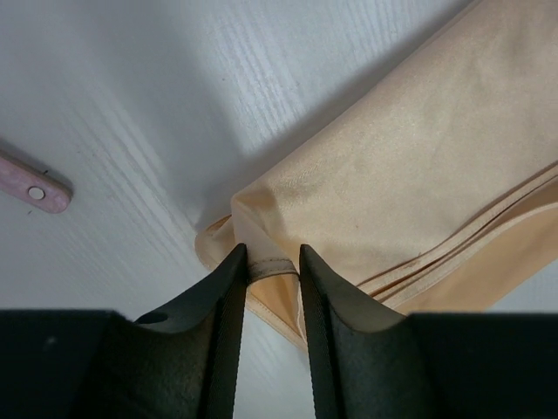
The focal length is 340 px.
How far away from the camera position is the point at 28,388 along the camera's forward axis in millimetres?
30

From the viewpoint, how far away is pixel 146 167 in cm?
15.0

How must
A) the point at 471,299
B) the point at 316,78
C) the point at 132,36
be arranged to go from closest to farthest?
1. the point at 132,36
2. the point at 316,78
3. the point at 471,299

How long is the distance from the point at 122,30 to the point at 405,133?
0.13m

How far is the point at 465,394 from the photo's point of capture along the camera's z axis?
0.03 meters

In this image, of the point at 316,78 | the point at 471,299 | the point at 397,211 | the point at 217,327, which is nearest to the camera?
the point at 217,327

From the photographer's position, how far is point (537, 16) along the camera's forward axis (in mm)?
161

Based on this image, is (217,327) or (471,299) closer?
(217,327)

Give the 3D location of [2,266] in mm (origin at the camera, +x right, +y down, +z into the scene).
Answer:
(-126, 25, 154)

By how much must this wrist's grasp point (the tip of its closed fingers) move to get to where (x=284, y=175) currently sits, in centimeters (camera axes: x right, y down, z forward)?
(0.6, -3.6, 1.7)

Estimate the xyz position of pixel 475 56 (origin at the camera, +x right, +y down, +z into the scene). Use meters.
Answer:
(0.094, -0.075, 0.163)

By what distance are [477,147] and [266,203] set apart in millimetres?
122

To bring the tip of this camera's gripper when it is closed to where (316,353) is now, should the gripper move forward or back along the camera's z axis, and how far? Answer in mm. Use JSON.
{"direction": "back", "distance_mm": 61}

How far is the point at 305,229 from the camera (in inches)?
7.22

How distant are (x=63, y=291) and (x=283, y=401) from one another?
0.17 metres

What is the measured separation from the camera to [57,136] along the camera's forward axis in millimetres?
136

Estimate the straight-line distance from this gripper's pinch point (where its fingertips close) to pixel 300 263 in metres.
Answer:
0.01

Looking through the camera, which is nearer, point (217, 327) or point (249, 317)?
point (217, 327)

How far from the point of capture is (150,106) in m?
0.14

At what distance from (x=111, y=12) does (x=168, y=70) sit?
2.6cm

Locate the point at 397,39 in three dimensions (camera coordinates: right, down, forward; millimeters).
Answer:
(52, -76, 151)

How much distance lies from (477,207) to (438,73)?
8.9cm

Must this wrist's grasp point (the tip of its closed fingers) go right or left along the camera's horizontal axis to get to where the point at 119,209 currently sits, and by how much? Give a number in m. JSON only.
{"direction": "left", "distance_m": 0.070}

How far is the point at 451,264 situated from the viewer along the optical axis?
0.700ft

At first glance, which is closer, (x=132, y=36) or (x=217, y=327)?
(x=217, y=327)

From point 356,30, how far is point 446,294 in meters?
0.17

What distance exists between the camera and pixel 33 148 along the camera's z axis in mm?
136
